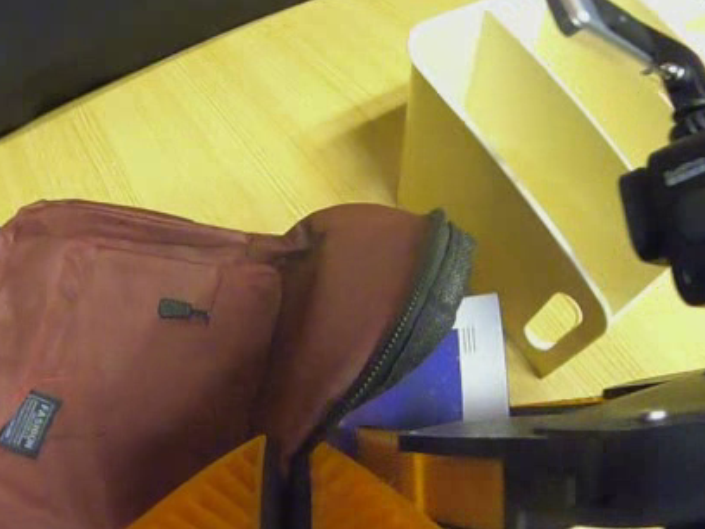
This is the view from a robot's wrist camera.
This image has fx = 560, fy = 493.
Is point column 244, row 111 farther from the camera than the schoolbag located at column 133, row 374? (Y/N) Y
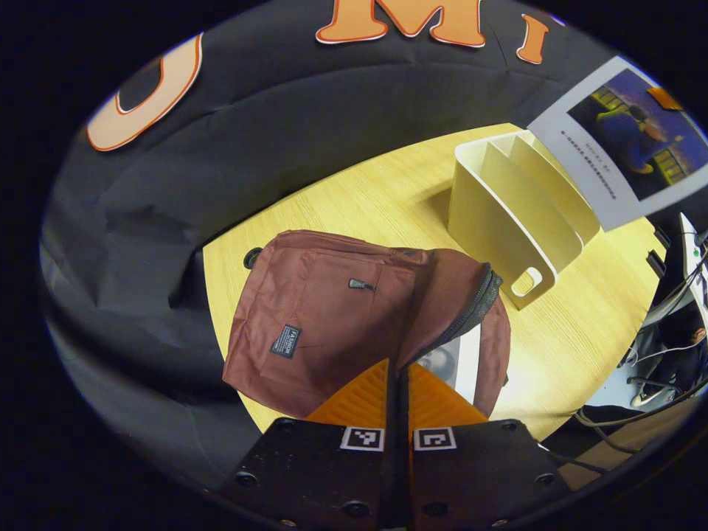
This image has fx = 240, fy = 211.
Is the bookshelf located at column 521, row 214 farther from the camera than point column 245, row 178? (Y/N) N
